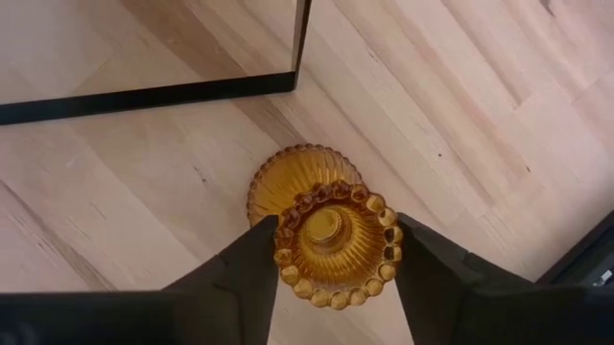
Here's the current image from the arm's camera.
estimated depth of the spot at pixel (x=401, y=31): 18.1 cm.
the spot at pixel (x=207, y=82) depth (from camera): 17.4 cm.
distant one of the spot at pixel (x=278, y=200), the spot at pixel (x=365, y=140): The spot at pixel (x=365, y=140).
